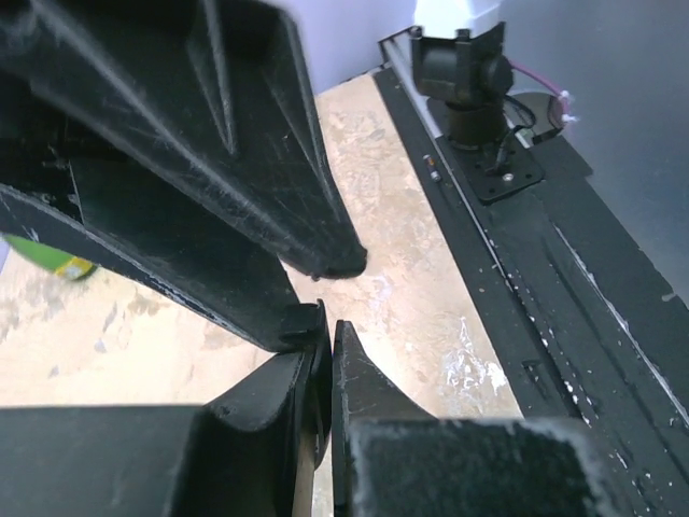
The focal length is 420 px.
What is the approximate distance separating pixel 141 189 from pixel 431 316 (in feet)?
1.08

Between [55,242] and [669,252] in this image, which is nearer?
[55,242]

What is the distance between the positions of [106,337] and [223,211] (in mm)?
549

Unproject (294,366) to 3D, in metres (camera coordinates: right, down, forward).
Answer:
(-0.014, 0.025, 0.100)

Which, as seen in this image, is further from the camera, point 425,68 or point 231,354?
point 231,354

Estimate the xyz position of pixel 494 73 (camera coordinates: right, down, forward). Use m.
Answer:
(0.130, -0.170, 0.377)

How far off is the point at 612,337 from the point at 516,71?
37.1 cm

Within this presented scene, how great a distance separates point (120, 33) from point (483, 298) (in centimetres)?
36.6

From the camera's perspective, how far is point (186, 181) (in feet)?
0.28

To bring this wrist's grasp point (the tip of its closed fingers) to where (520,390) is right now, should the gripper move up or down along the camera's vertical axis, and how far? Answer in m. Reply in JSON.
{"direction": "down", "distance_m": 0.082}

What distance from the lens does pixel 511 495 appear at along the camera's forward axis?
0.097ft

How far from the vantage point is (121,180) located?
113mm

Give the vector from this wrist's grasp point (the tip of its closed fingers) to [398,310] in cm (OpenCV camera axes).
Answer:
(5.6, 2.4, 27.3)

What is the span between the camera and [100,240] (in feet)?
0.33

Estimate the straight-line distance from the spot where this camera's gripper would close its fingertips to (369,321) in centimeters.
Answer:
28.1

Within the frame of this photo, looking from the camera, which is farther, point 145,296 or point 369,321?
point 145,296

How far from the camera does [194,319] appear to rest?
505 mm

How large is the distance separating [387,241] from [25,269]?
2.032 ft

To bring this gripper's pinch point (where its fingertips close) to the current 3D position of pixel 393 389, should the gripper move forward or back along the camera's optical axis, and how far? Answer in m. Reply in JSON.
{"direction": "back", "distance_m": 0.061}

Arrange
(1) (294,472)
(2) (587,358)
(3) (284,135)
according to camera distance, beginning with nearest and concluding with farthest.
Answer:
(1) (294,472)
(3) (284,135)
(2) (587,358)

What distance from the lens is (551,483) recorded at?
0.099 feet

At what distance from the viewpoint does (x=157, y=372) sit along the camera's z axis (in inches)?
18.90

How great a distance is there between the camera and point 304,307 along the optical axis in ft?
0.39

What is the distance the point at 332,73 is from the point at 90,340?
54.0 cm

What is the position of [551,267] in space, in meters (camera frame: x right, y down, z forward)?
(0.186, 0.005, 0.387)

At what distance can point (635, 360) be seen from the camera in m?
0.32

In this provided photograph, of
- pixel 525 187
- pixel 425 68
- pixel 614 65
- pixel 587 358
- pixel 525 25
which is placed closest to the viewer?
pixel 587 358
